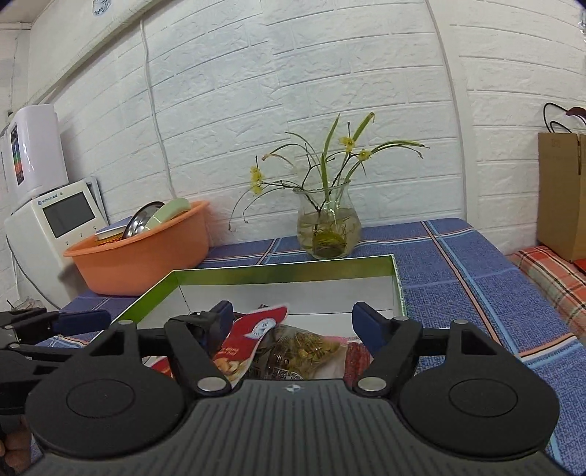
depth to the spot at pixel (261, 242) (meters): 0.599
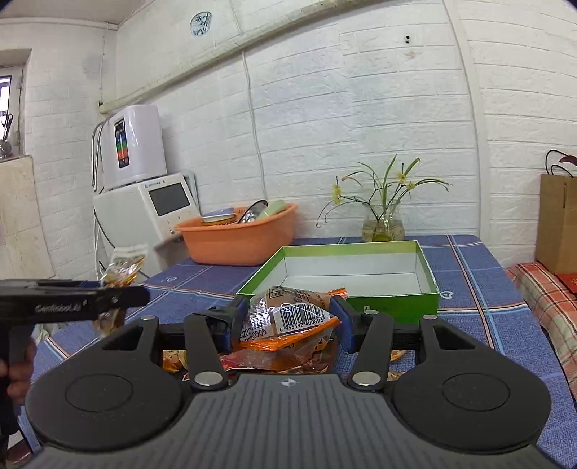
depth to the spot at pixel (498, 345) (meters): 0.247
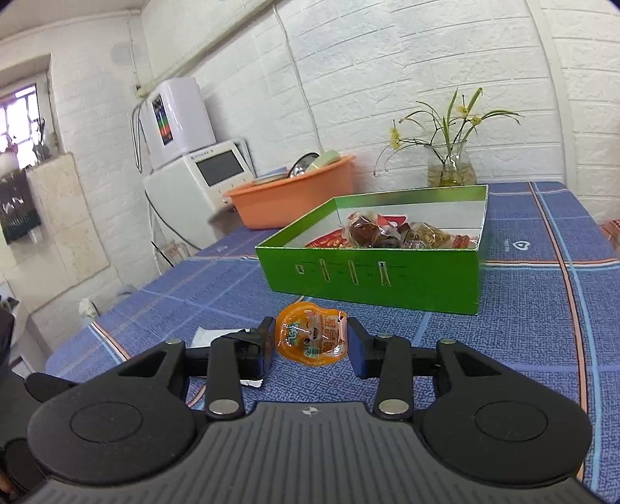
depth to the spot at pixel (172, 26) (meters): 0.858
